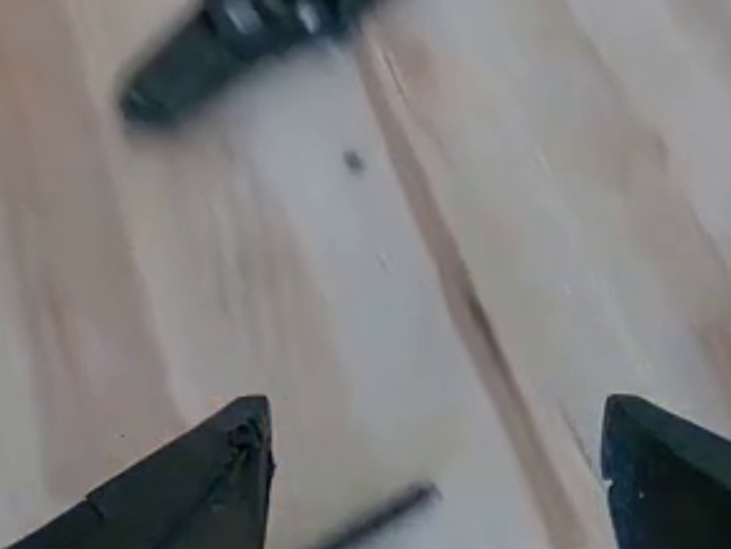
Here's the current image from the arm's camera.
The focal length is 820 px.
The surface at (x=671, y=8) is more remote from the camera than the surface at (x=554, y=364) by 10.0 cm.
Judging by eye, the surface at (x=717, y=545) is 7.7 cm from the camera.
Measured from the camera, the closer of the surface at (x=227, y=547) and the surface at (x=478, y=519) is the surface at (x=227, y=547).
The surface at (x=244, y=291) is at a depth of 21.1 cm.
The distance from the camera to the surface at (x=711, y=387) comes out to 23.5 cm.
